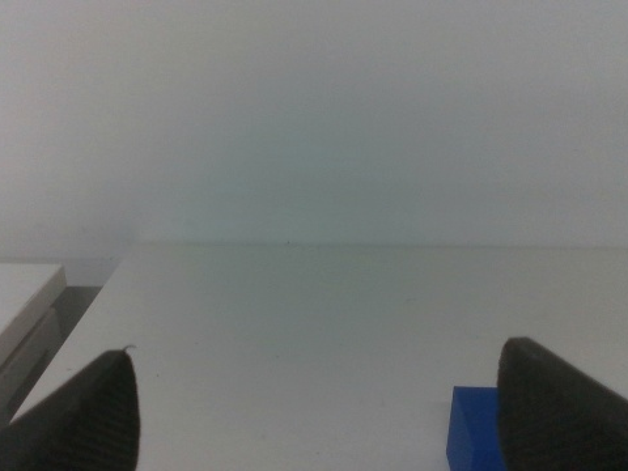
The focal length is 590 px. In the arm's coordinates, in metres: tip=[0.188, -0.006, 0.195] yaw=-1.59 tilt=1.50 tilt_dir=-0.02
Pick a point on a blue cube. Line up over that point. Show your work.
Blue cube: at (479, 452)
Going straight down, the gripper lands: below the picture
Error right in the picture ≈ 0.096 m
Error up in the picture ≈ 0.140 m
Picture right, in the arm's axes = (cos(yaw), sin(yaw)) = (cos(-1.59), sin(-1.59)) = (-0.019, -1.000)
Picture up, in the arm's axes = (-sin(yaw), cos(yaw)) = (1.000, -0.019)
Move = error right × picture right + error up × picture up = 0.096 × (-0.019, -1.000) + 0.140 × (1.000, -0.019) = (0.138, -0.099) m
Target = tip + move = (0.188, -0.006) + (0.138, -0.099) = (0.326, -0.105) m
Distance to move = √(0.138² + (-0.099)²) = 0.170 m
Lined up before the move (within 0.02 m)? 0.170 ≥ 0.02, so no
